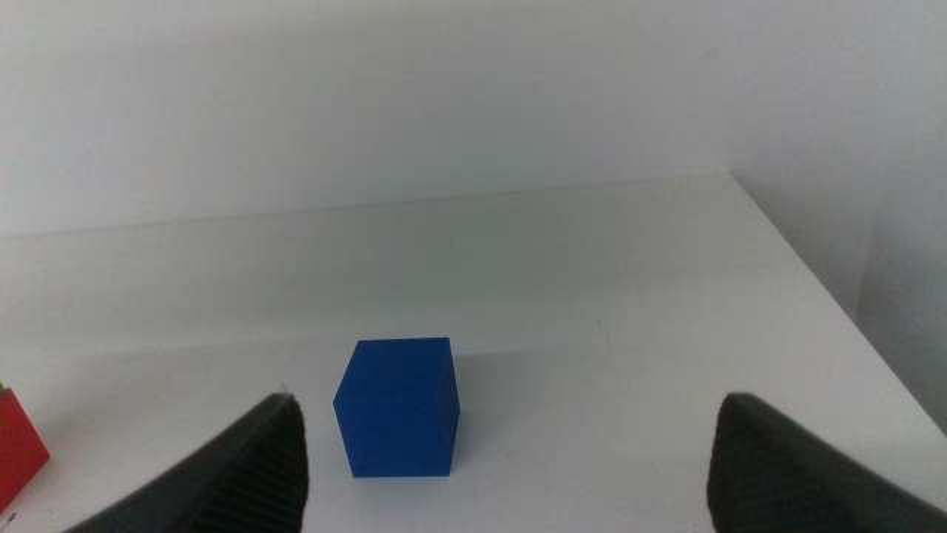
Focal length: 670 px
Q: Hey, if I nudge the gripper 0.1 m forward, are the fingertips going to end up past the red cube at (24, 456)?
Options: Yes | No
A: No
Q: The blue cube at (395, 404): which way does the red cube at (24, 456) have to move to get there, right or left?
Options: right | left
A: right
